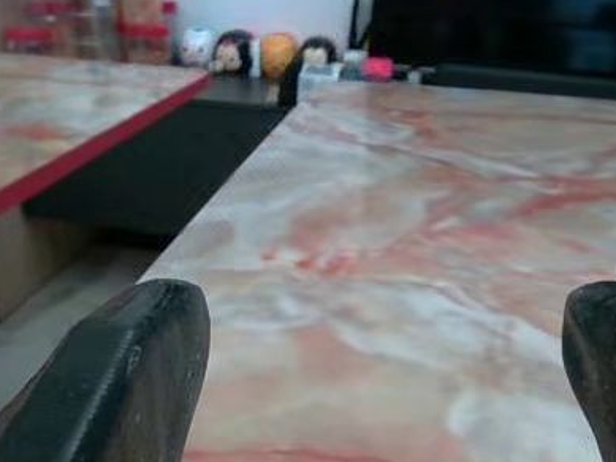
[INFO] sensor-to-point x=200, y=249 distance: 0.39 m
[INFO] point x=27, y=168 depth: 0.52 m
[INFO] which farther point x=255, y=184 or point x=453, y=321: point x=255, y=184
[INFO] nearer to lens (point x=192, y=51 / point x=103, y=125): point x=103, y=125
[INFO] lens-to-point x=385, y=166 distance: 0.55 m
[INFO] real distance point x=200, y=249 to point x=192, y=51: 1.39 m
